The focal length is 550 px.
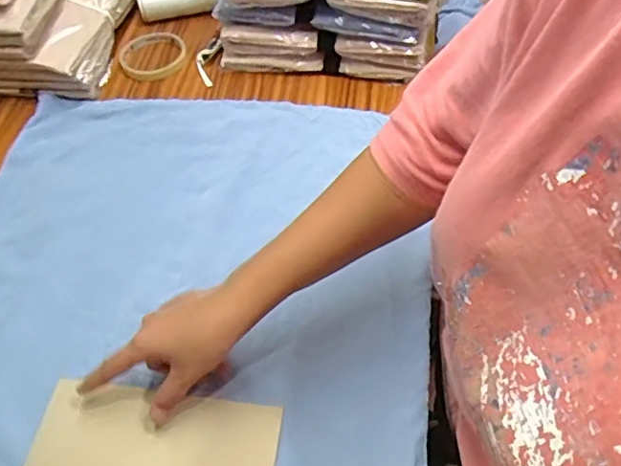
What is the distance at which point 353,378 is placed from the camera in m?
0.493

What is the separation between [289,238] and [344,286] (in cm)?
13.2

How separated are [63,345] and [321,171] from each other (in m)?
0.321

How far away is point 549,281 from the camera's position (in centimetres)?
23.9

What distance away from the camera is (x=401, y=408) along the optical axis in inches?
18.56

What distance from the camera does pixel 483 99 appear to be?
33.7 centimetres

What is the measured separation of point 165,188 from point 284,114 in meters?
0.174

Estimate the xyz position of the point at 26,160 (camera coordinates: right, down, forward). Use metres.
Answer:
(-0.327, -0.084, 0.643)

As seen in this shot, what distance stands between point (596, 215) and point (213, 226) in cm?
42.6

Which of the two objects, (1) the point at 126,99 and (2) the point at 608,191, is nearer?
(2) the point at 608,191

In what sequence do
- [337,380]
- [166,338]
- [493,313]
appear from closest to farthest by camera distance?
[493,313]
[166,338]
[337,380]

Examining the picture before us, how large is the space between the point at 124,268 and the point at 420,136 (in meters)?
0.327

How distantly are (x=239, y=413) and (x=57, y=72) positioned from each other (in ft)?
1.503

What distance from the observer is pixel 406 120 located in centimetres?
40.6

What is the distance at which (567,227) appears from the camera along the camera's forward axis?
0.226 meters

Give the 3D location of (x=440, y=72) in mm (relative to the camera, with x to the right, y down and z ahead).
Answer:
(94, -116, 398)

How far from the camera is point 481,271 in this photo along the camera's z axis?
0.885 ft

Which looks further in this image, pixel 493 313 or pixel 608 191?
pixel 493 313

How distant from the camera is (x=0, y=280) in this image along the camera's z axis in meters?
0.557

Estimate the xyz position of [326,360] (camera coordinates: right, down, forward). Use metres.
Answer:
(0.015, 0.116, 0.502)

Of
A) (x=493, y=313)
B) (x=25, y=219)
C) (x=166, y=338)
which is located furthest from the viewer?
(x=25, y=219)

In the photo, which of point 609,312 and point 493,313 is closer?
point 609,312

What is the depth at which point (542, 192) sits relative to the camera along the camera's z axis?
235 mm
